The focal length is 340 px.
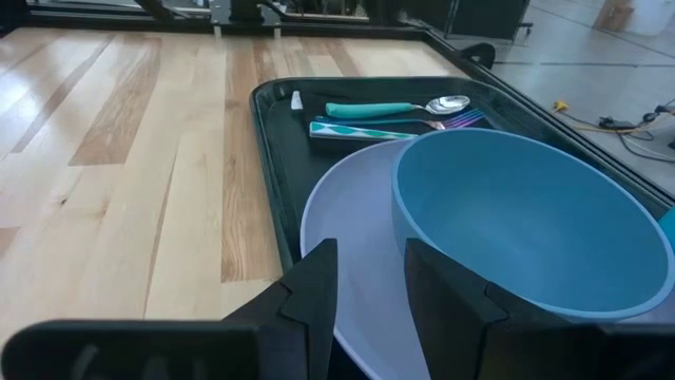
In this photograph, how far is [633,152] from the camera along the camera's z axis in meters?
2.450

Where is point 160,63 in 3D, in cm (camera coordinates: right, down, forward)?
(-26.6, -19.0, 50.7)

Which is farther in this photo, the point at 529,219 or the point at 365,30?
the point at 365,30

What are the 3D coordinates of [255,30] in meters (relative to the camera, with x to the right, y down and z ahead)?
(-0.156, -0.302, 0.639)

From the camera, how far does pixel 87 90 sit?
420 mm

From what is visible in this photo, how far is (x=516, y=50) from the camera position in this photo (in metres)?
4.001

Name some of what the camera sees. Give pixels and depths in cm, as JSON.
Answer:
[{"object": "teal-handled spoon", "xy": [390, 106], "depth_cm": 43.0}]

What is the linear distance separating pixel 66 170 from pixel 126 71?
235 millimetres

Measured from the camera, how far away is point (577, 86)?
11.129 ft

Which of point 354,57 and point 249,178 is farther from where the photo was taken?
point 354,57

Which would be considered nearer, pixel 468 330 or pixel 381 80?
pixel 468 330

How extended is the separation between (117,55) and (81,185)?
324 millimetres

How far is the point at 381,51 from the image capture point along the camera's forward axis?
65.9cm

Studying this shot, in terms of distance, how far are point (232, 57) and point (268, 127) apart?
0.242 metres

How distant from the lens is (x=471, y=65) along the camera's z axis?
599 millimetres

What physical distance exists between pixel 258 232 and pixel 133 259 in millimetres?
88

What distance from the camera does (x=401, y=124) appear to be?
16.73 inches

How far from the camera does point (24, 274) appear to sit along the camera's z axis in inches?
8.63
